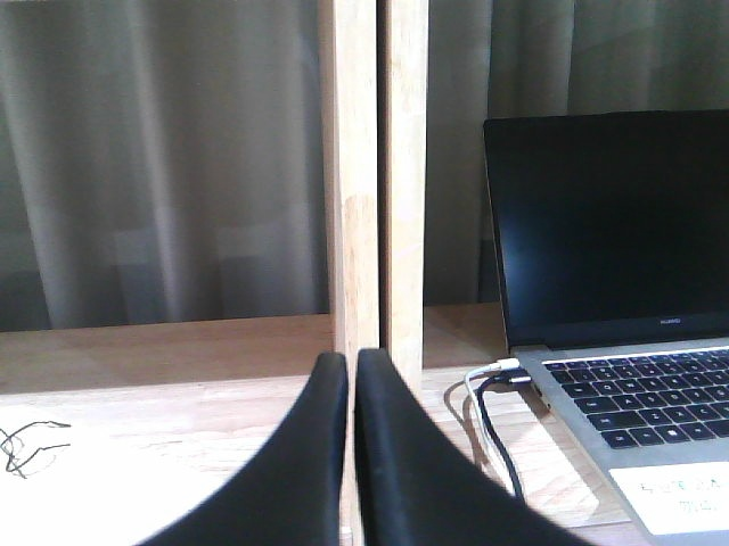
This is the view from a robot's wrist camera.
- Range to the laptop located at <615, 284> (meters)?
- 0.514 m, roughly.
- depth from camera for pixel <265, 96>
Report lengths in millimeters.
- Maybe 599 mm.
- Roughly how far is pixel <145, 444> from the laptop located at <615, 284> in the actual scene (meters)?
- It comes to 0.415 m.
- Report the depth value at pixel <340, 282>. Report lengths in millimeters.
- It's 299 mm away.
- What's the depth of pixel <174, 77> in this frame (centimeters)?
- Roughly 58.3 cm from the viewpoint.
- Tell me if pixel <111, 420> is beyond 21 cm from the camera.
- Yes.
